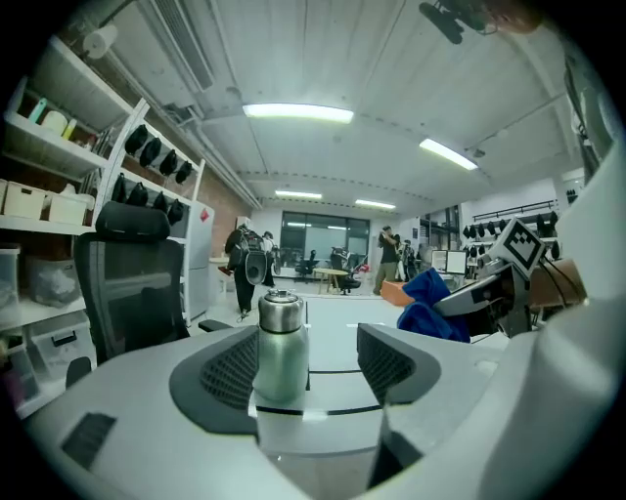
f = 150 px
[INFO] measured depth of point [310, 226]: 459 cm
[INFO] point [216, 249] distance from lens: 296 cm
[INFO] point [235, 197] or point [410, 222] farther away: Point [410, 222]
[INFO] depth reading for point [214, 324]: 57 cm
[INFO] point [209, 179]-to-point [235, 202] depth gap: 122 cm
[INFO] point [216, 249] ↔ point [235, 197] distance: 155 cm
